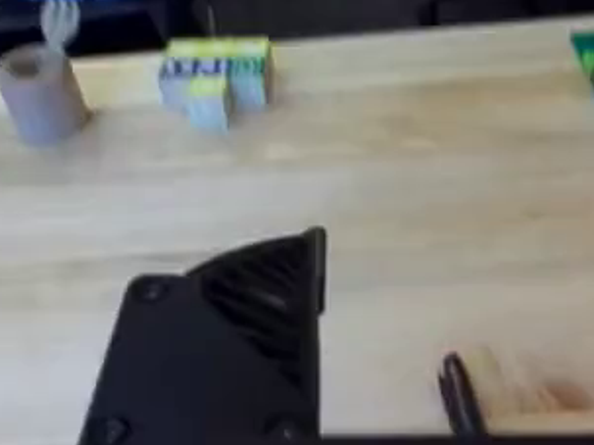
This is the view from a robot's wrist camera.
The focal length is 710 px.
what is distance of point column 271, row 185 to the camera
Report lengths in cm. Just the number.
50.1
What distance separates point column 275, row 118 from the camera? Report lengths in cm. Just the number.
55.4
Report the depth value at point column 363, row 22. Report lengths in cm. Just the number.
214.7
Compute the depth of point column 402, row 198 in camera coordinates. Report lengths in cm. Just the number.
47.8
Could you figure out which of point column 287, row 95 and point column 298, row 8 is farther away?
point column 298, row 8
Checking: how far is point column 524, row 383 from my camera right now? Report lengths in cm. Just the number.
37.6
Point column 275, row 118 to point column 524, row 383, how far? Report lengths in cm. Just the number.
27.9
